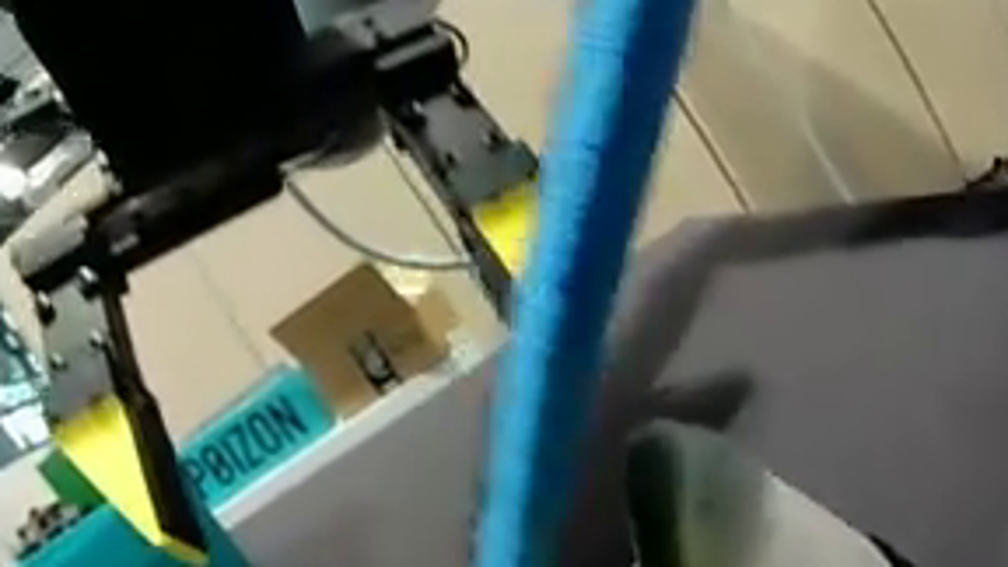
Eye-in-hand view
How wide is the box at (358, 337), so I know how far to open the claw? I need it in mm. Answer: 265 millimetres
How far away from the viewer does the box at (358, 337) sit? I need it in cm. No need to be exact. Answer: 154 centimetres
